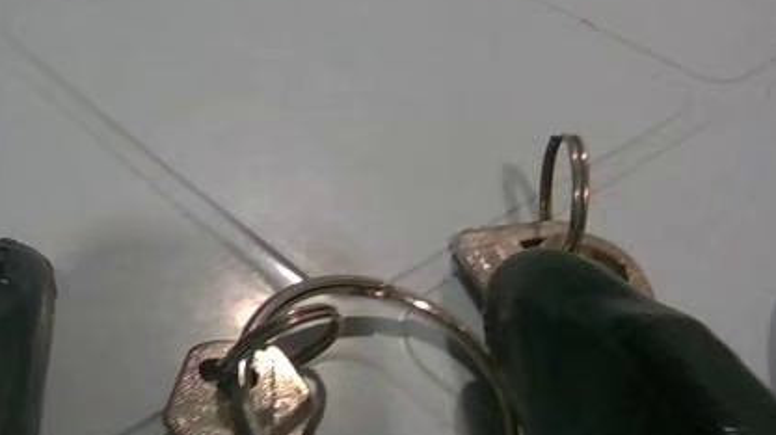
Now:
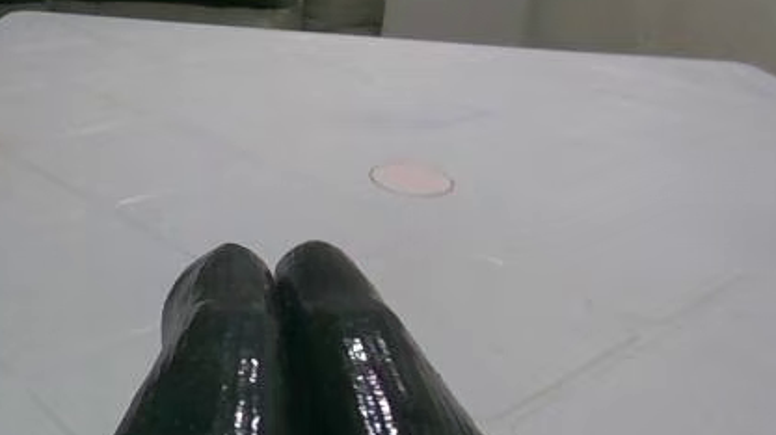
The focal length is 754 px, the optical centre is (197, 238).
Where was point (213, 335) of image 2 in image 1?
on the gripper
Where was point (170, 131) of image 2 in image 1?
out of view
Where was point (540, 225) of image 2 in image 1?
out of view
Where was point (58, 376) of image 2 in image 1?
[50, 13]
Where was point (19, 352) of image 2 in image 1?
out of view
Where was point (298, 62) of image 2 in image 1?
out of view
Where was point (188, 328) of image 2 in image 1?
on the gripper
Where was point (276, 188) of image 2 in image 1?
out of view
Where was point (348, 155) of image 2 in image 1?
out of view
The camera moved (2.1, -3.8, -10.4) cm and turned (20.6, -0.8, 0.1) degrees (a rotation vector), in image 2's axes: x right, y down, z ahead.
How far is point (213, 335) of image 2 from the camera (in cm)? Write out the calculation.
Match in image 1: it moves with the camera, so can't triangulate
Depth by eye ≈ 7.1 cm
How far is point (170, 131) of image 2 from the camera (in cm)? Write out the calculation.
Match in image 1: out of view, so can't triangulate
Depth by eye ≈ 49.9 cm
